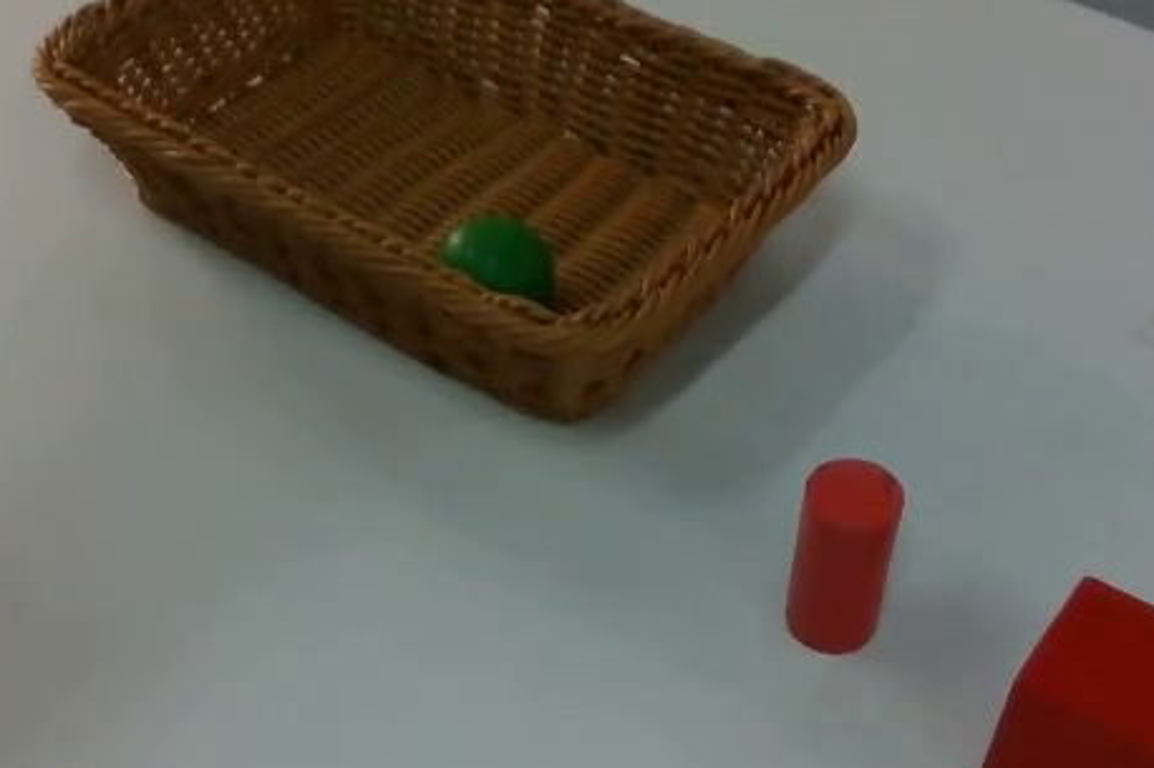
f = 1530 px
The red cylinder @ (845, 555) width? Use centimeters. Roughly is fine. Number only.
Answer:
3
